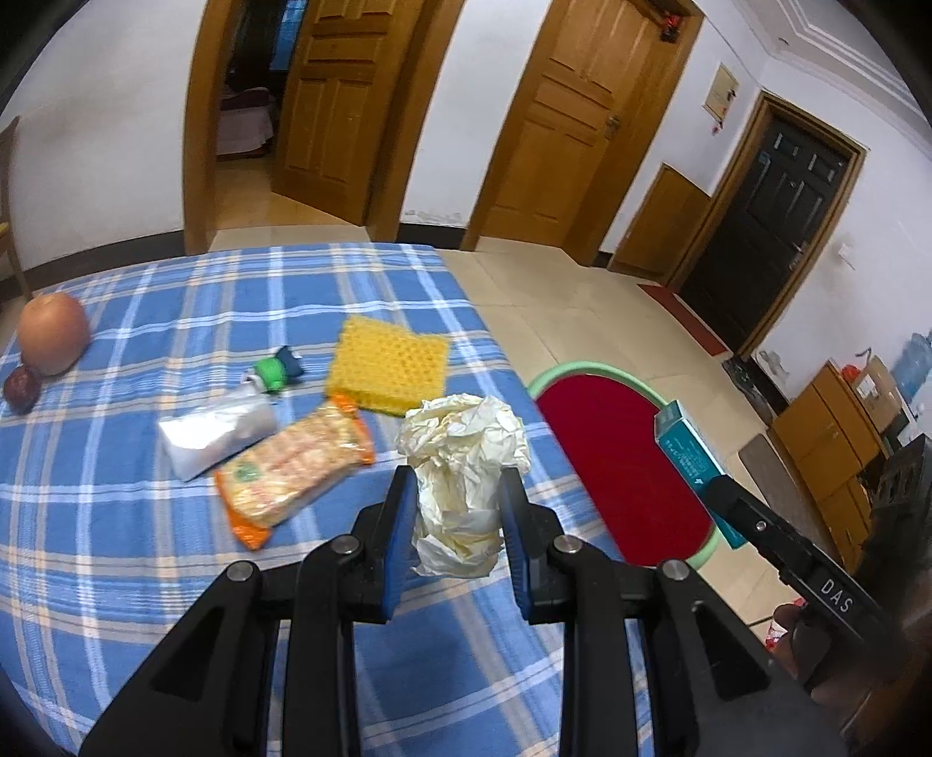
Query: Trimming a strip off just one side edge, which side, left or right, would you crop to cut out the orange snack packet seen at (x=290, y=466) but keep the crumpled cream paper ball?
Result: Left
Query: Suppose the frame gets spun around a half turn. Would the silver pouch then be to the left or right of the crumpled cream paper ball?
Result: Right
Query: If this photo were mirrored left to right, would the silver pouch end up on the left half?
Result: No
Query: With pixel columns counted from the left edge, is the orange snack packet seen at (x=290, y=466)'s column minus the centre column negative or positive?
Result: Negative
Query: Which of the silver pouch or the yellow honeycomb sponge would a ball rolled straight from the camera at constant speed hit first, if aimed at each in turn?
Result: The silver pouch
